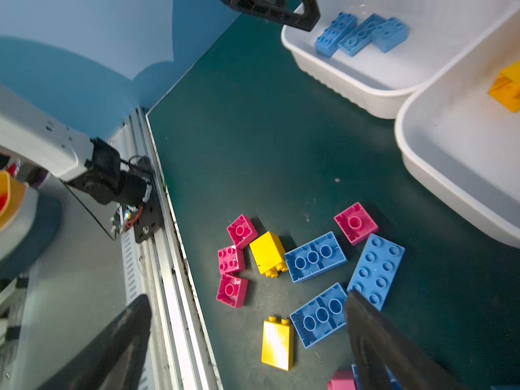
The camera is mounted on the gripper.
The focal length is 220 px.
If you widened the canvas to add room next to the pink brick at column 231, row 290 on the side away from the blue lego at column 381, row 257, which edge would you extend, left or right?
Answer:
Left
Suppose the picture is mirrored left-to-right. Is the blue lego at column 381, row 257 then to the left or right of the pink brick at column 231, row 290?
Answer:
Left
